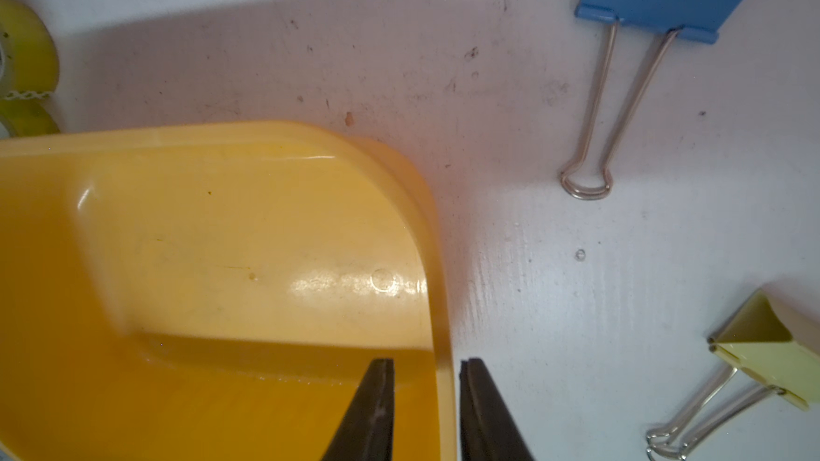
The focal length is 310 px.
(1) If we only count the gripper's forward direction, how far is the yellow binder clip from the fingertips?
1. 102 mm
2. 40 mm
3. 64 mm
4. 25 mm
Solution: 4
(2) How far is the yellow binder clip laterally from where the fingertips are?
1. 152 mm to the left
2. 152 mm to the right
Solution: 2
